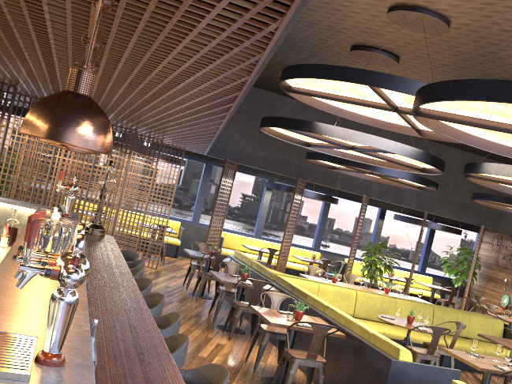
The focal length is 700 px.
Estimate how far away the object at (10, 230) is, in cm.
712.9
